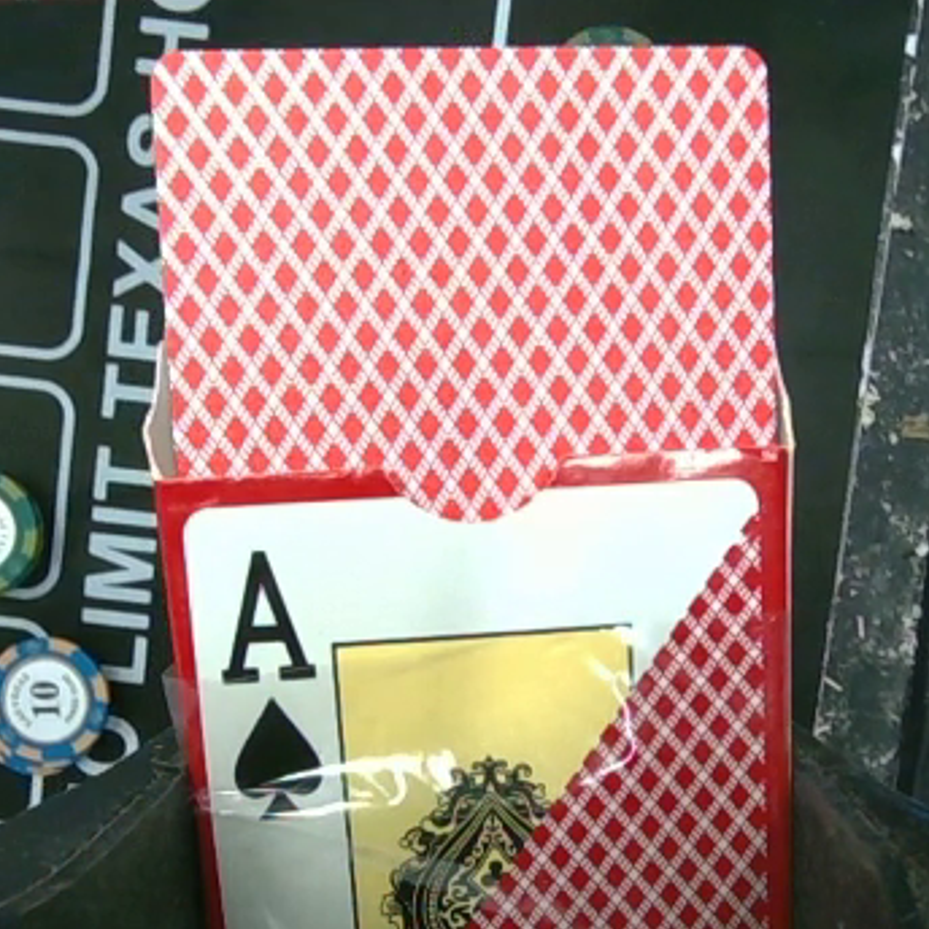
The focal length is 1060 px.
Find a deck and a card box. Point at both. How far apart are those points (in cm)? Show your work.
Deck: at (468, 239), depth ≈ 10.8 cm
Card box: at (482, 887), depth ≈ 11.2 cm
Offset in the image plane ≈ 6.7 cm
Depth offset = 11.2 - 10.8 = 0.4 cm
Straight-line distance = √(offset in the image plane² + depth offset²) = √(6.7² + 0.4²) = 6.7 cm
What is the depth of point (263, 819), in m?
0.11
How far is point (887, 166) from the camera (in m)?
0.34
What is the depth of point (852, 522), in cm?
35.6
